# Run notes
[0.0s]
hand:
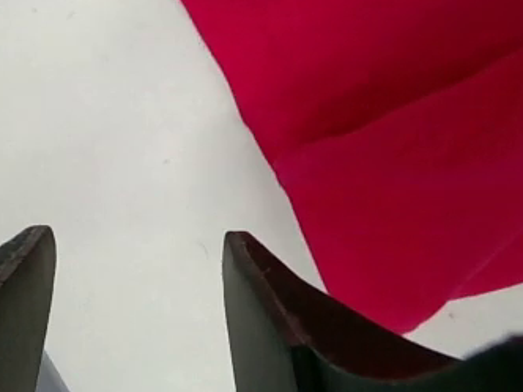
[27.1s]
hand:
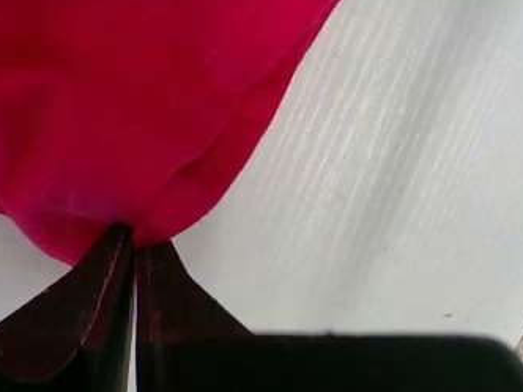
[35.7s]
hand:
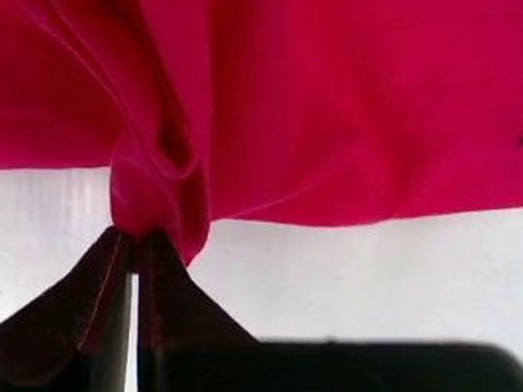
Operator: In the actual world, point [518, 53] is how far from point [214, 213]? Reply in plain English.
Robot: Estimated: 10.2 centimetres.
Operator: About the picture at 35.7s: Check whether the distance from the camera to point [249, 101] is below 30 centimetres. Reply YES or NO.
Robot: YES.
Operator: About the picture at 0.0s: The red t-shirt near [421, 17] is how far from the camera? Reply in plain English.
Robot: Depth: 20.2 centimetres.
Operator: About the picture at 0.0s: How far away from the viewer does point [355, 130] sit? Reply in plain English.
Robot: Somewhere near 22.5 centimetres.
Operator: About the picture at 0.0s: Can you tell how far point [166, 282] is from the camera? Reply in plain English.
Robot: I'd estimate 29.3 centimetres.
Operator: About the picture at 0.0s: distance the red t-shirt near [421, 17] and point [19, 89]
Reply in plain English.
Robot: Best guess: 17.8 centimetres.
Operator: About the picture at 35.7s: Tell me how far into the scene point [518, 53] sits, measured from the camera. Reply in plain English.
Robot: Somewhere near 19.5 centimetres.
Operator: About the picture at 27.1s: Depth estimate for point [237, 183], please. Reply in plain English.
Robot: It's 17.9 centimetres away.
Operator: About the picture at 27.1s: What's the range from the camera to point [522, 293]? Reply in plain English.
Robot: It's roughly 25.0 centimetres from the lens.
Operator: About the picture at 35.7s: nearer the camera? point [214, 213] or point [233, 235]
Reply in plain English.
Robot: Should be point [214, 213].
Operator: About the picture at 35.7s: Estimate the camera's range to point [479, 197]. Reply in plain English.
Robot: Maybe 21.4 centimetres.
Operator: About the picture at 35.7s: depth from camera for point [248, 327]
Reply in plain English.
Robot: Roughly 23.2 centimetres.
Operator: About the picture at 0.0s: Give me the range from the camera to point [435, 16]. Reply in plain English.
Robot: The camera is 20.1 centimetres from point [435, 16].
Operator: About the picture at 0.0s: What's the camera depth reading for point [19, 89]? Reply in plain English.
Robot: Roughly 27.4 centimetres from the viewpoint.
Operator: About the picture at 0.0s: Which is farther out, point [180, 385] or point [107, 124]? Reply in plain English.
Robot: Point [180, 385] is further away.
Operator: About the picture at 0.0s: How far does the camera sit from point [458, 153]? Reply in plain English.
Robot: The camera is 21.5 centimetres from point [458, 153].
